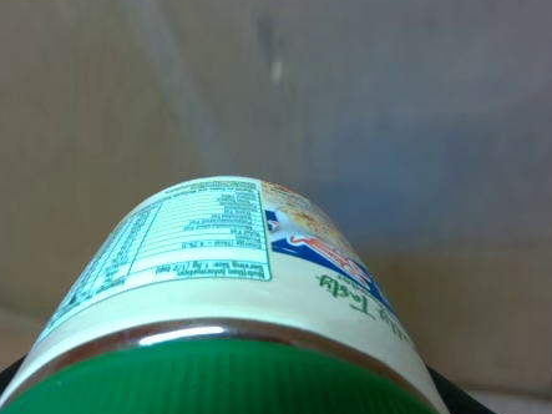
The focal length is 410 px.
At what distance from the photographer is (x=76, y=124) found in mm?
171

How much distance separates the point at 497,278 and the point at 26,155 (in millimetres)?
234

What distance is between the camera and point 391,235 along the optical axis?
18.3 centimetres

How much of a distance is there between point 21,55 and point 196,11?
0.260 feet

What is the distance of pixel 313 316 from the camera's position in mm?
65

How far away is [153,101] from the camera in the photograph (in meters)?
0.154

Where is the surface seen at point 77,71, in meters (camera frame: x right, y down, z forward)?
(-0.078, -0.053, 0.150)

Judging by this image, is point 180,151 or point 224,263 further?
point 180,151

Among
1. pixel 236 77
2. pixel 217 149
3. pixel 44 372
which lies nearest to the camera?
pixel 44 372

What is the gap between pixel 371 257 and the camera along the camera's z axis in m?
0.197

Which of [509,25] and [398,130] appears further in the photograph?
[398,130]

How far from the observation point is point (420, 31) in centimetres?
11.9

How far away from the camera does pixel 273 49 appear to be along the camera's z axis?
13.0cm

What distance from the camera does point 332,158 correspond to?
0.159 m

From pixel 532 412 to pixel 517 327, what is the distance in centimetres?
6.4

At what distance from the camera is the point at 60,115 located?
16.9cm

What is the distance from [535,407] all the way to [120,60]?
279 mm

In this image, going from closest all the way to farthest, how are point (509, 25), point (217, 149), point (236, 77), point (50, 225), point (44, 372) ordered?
point (44, 372) → point (509, 25) → point (236, 77) → point (217, 149) → point (50, 225)

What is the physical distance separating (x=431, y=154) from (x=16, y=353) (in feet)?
1.354

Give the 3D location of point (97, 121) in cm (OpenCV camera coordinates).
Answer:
(-7.7, -3.7, 16.8)

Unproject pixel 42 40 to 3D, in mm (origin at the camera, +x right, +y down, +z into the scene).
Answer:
(-88, -63, 142)

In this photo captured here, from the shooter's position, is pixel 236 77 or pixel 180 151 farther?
pixel 180 151

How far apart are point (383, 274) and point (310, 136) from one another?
0.088 meters
